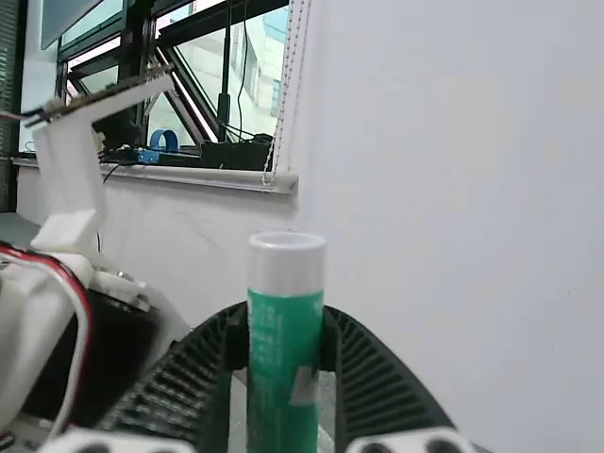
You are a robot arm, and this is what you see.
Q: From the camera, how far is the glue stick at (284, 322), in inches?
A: Approximately 4.5 in.
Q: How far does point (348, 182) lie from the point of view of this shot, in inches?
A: Approximately 23.8 in.
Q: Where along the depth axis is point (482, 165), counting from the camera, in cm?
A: Approximately 46.6 cm.
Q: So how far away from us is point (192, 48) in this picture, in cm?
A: Approximately 140.3 cm.
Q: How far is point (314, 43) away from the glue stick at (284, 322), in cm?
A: Approximately 63.2 cm.
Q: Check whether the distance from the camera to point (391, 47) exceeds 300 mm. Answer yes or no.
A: Yes.
